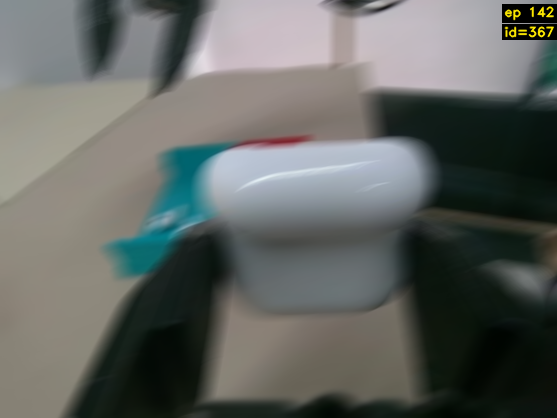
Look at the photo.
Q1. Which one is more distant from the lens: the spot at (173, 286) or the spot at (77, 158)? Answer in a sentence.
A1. When the spot at (173, 286) and the spot at (77, 158) are compared by camera distance, the farther is the spot at (77, 158).

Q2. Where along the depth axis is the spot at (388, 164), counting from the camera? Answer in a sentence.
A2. The estimated depth of the spot at (388, 164) from the camera is 7.4cm.

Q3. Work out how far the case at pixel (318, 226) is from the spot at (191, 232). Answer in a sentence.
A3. distance from the case at pixel (318, 226) to the spot at (191, 232) is roughly 3.2cm

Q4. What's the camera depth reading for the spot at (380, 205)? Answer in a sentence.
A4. The range from the camera to the spot at (380, 205) is 7.4cm.

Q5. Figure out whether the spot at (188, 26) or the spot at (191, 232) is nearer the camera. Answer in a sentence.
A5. In the depth comparison of the spot at (191, 232) and the spot at (188, 26), the closer one is the spot at (191, 232).

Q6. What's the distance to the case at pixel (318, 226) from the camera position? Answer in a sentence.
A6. The z-distance from the camera to the case at pixel (318, 226) is 7.8cm.

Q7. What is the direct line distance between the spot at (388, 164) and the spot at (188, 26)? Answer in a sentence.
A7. From the spot at (388, 164) to the spot at (188, 26) it is 17.7cm.

